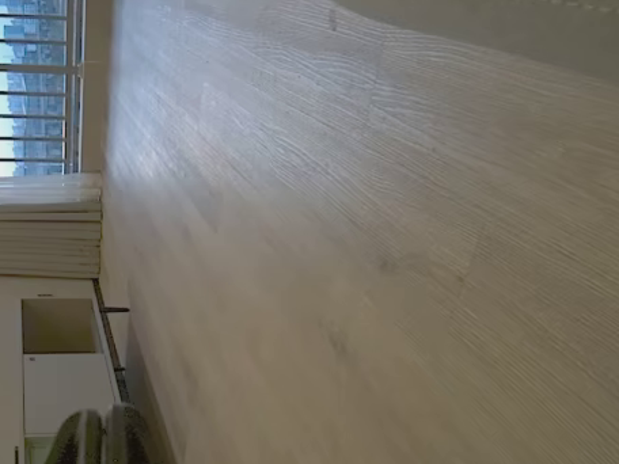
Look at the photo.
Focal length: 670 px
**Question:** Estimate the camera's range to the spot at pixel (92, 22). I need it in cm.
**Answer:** 340.3 cm, roughly.

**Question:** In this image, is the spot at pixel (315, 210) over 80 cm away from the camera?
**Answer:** yes

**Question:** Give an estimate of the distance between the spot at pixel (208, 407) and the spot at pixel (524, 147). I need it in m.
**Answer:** ~1.201 m

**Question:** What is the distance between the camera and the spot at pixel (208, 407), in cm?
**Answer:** Around 173.8 cm.

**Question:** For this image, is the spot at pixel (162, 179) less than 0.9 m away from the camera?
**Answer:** no

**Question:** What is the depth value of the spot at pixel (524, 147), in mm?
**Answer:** The camera is 760 mm from the spot at pixel (524, 147).

